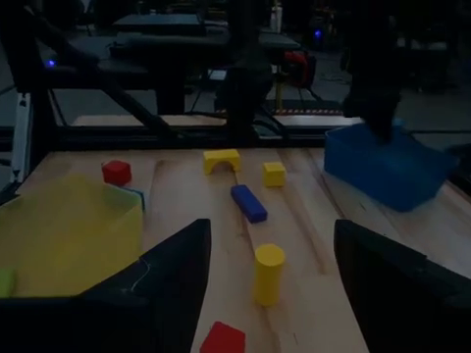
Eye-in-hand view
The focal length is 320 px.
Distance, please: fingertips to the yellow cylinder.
approx. 0.206 m
